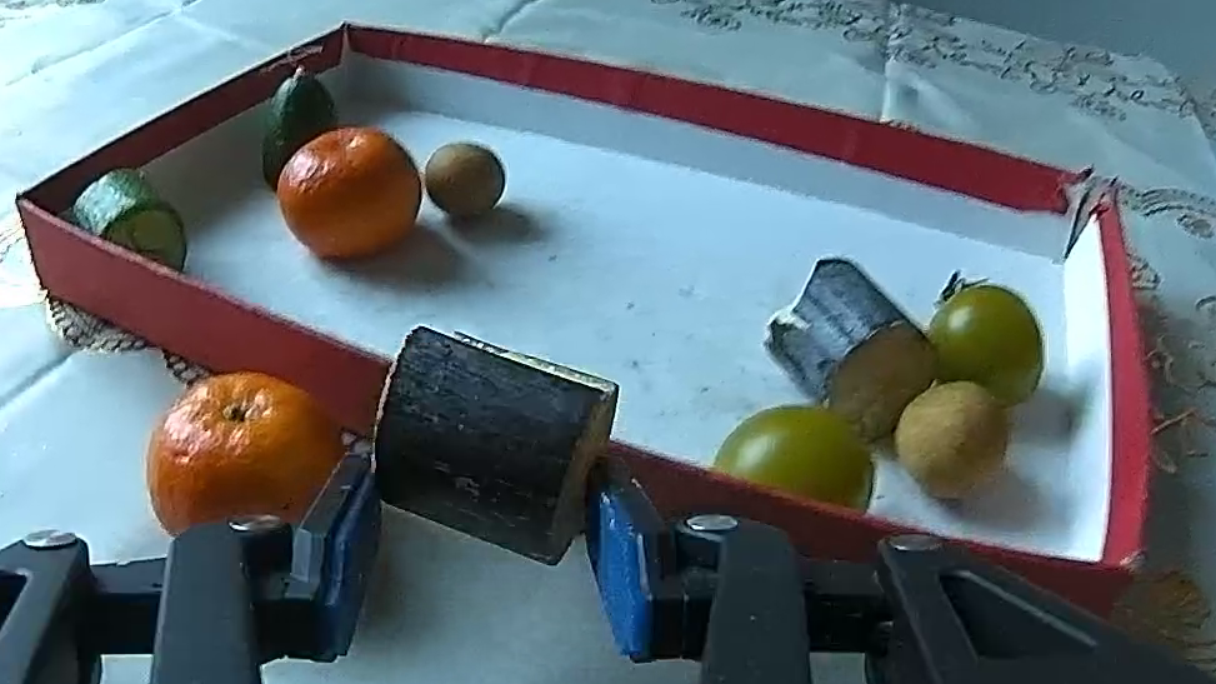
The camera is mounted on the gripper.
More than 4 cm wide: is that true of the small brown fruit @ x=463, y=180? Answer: No
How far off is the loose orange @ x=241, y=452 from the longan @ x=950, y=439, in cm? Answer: Around 15.9 cm
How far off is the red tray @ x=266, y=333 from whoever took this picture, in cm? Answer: Around 22.2 cm
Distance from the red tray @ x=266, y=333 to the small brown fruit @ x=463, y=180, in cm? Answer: Around 10.9 cm
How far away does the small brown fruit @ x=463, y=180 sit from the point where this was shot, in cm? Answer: Around 31.1 cm
